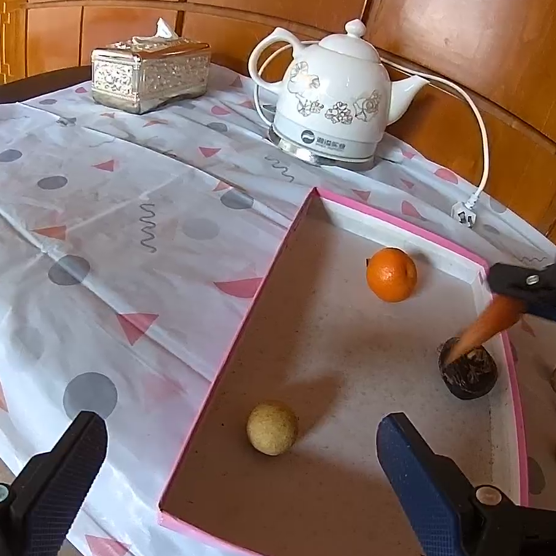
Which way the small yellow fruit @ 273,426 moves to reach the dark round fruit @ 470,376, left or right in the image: right.
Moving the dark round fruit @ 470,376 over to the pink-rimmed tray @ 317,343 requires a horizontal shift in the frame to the left.
